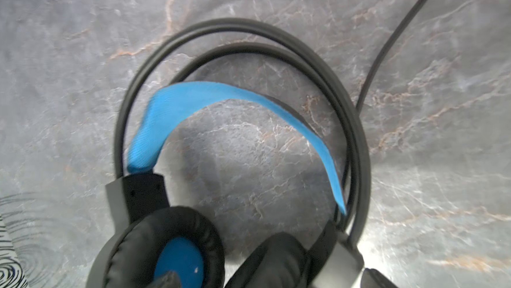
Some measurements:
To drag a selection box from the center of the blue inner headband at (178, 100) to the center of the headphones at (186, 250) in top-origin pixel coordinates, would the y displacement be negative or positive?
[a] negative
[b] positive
b
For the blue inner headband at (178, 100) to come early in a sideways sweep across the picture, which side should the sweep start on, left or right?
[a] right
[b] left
b
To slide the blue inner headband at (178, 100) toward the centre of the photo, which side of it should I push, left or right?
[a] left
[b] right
a
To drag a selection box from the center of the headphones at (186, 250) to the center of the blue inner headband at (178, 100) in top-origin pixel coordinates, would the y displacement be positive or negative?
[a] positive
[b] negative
b
